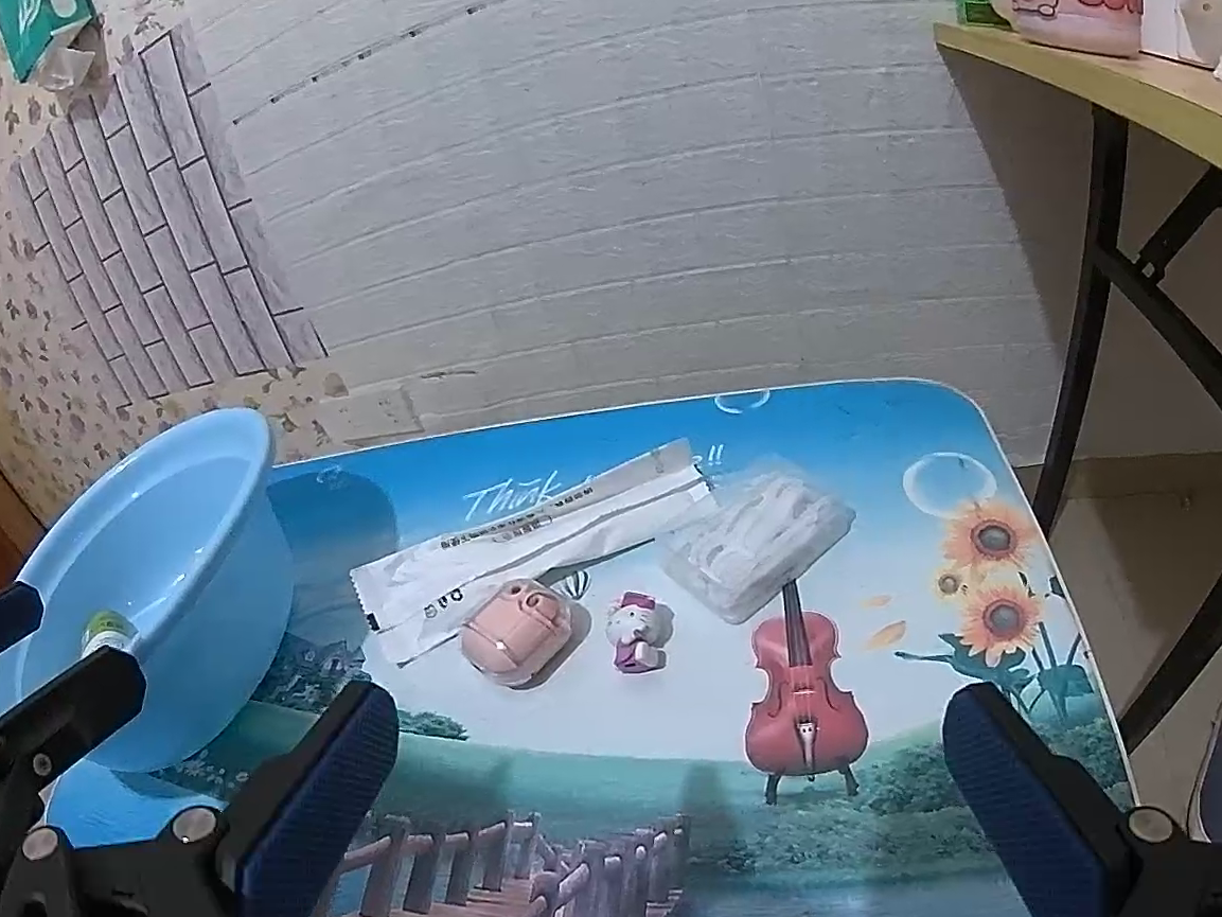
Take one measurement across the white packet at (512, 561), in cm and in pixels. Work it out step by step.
Real span ≈ 18.6 cm
Opposite edges: (369, 620), (706, 484)
Apparent span = √((706 − 369)² + (620 − 484)²) = 363 px
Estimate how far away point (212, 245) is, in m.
0.761
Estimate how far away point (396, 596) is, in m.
0.298
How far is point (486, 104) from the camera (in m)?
0.638
